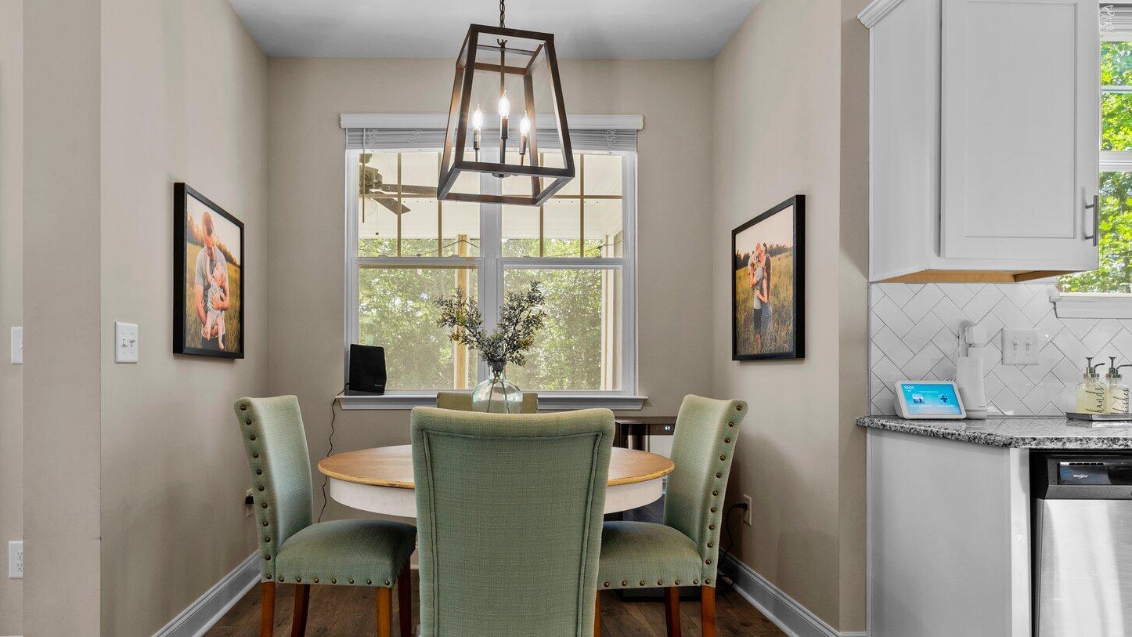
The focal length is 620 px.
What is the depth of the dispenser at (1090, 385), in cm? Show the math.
Edge pixels: (1091, 357), (1087, 413)
True size ≈ 18.9 cm
Size in the image = sqrt((1091 - 1087)^2 + (413 - 357)^2) = 56 px
Depth = focal length * true size / size in the image = 620 * 18.9 / 56 = 209.2 cm
